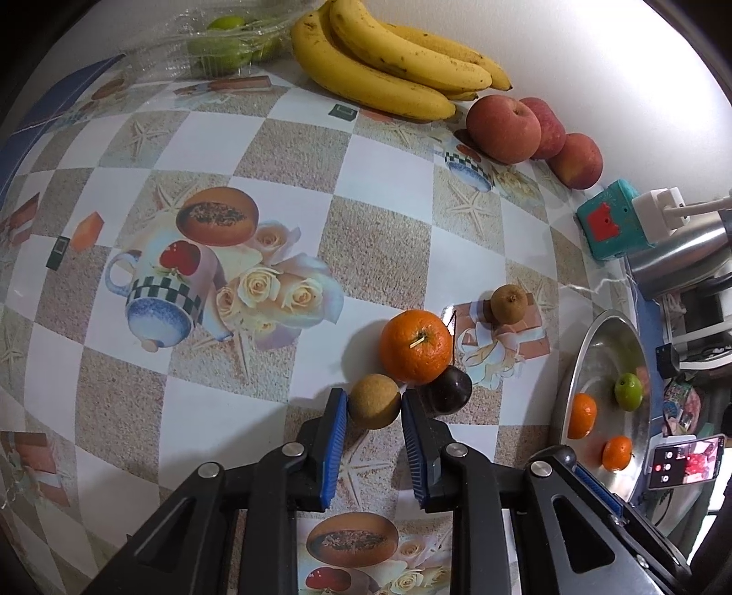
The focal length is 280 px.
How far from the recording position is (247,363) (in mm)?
131

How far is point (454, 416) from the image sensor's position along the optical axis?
0.520 feet

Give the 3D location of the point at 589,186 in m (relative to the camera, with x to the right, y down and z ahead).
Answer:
(0.288, -0.177, 0.252)

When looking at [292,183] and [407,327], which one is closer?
[407,327]

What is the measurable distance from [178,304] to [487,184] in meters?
0.246

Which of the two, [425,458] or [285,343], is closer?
[425,458]

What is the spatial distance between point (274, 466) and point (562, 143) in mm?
391

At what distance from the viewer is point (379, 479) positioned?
13.7 cm

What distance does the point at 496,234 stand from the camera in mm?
197

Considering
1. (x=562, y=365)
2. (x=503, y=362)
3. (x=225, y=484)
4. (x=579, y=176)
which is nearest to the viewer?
(x=225, y=484)

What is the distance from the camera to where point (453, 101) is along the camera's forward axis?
0.775ft

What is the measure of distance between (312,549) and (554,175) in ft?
1.461

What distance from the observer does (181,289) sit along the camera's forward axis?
12.6 centimetres

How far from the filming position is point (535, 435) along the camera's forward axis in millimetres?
175

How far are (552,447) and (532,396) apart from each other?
0.272 ft

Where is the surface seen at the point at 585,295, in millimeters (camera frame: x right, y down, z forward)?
(222, -28, 227)

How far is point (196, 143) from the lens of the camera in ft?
0.459

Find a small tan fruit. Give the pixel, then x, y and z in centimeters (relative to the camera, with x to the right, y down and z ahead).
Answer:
[374, 401], at (0.2, 3.5, 12.2)
